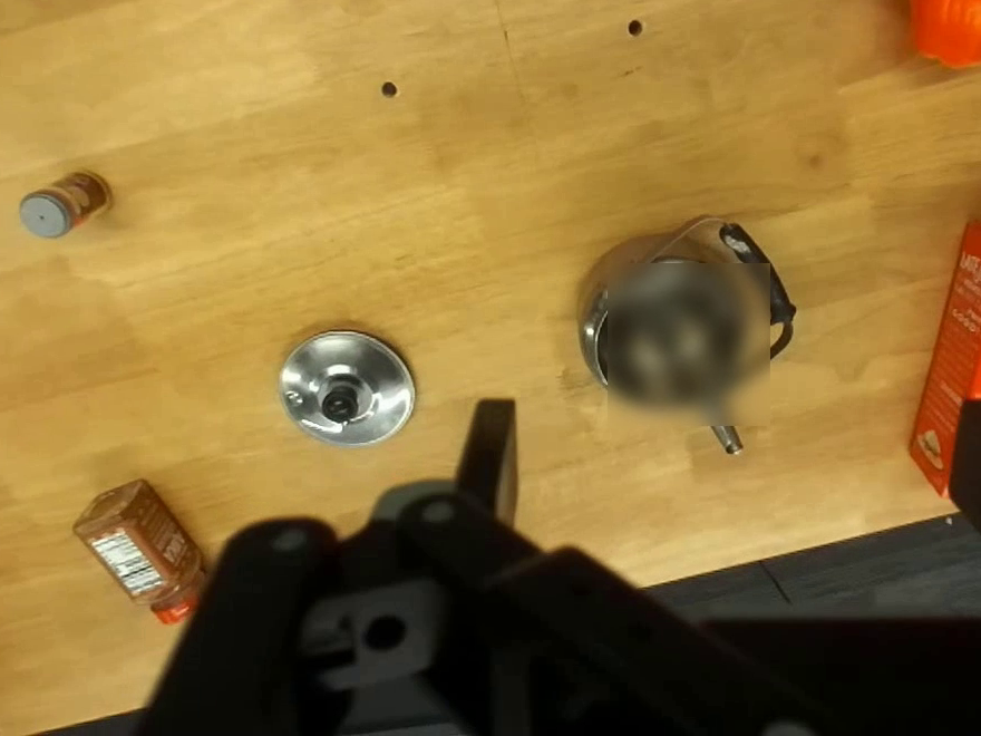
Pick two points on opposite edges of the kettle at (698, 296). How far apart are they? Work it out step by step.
True size ≈ 13.3 cm
Edge pixels: (643, 402), (736, 224)
Size in pixels = √((736 - 643)² + (402 - 224)²) = 201 px
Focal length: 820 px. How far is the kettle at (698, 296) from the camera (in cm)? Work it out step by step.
Depth = focal length · true size / size in pixels = 820 · 13.3 / 201 = 54.3 cm
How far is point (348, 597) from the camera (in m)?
0.107
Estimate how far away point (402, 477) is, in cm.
64.0
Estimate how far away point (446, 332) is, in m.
0.589
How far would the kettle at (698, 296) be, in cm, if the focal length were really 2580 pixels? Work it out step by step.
Depth = focal length · true size / size in pixels = 2580 · 13.3 / 201 = 170.7 cm
